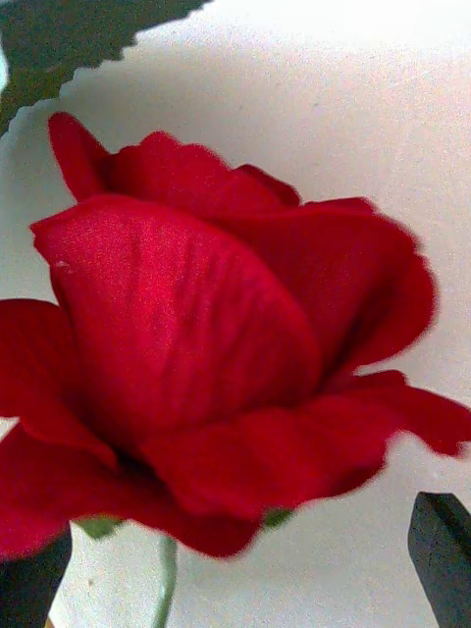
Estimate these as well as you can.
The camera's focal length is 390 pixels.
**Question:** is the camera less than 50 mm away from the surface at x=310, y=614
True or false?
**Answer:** false

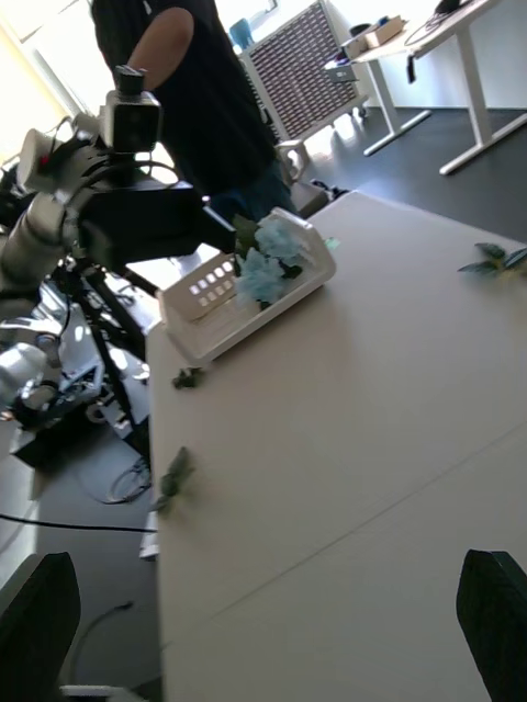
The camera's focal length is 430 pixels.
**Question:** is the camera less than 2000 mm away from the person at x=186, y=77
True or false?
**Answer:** true

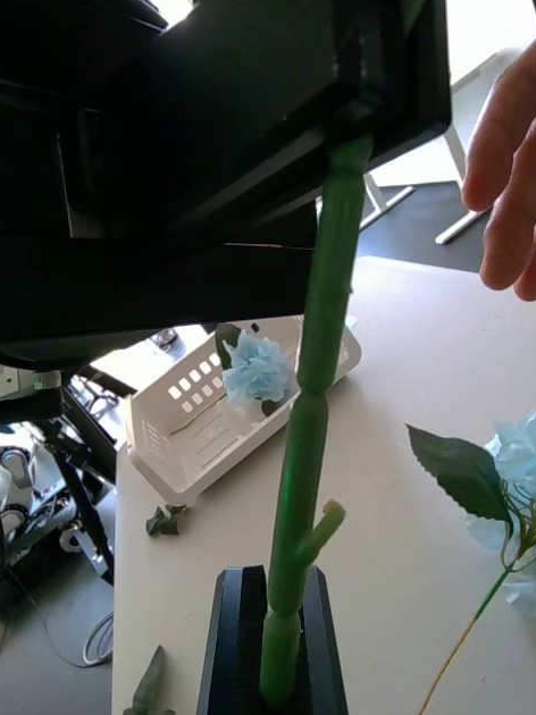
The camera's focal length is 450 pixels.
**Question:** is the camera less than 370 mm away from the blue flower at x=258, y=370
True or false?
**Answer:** false

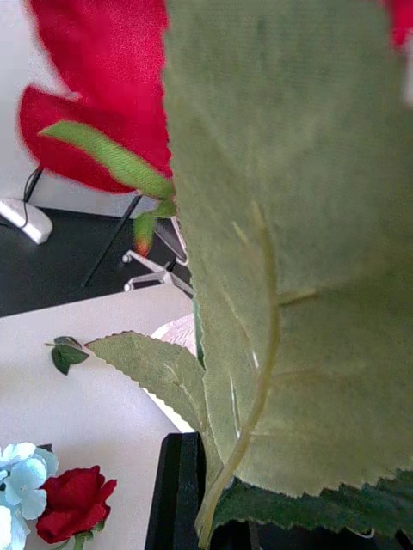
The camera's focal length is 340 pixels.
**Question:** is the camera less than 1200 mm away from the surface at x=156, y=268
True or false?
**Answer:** false

